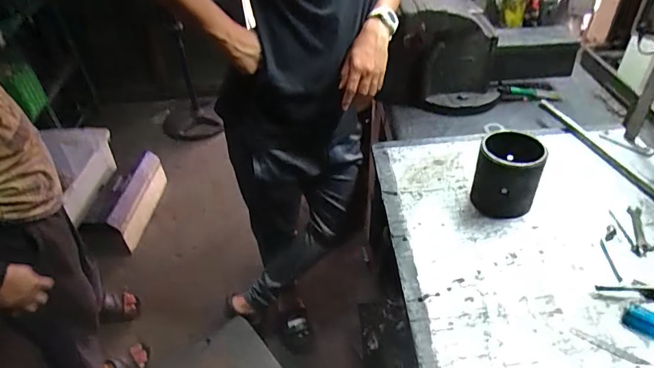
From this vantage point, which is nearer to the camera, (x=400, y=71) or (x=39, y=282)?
(x=39, y=282)

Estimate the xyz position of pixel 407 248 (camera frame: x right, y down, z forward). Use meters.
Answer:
(0.144, 0.116, 0.786)

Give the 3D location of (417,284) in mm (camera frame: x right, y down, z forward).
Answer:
(148, 165, 717)

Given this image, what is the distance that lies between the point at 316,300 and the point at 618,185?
115.0cm

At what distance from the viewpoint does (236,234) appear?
2.18 m

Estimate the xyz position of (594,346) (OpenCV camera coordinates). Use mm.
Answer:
(378, 229, 619)

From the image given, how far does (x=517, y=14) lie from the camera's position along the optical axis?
5.468 feet

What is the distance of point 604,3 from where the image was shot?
6.970ft

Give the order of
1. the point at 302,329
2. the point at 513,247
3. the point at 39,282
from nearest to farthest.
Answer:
the point at 513,247
the point at 39,282
the point at 302,329

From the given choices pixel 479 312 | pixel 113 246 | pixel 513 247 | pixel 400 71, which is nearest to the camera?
pixel 479 312

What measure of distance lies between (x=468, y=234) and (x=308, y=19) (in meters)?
0.54

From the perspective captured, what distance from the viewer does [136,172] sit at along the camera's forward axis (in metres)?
1.95

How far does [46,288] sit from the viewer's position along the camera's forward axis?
92.2 cm

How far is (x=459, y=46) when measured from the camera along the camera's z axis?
111.9 cm

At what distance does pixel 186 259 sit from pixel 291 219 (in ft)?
2.90

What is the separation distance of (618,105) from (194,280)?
1698mm

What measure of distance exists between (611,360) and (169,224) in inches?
71.77

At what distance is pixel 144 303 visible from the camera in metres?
1.89

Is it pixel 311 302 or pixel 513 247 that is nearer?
pixel 513 247

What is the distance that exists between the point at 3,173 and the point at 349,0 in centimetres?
81.8

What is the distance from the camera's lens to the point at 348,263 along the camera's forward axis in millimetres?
1770

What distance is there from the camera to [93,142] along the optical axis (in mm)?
2040

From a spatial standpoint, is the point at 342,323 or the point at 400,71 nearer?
the point at 400,71
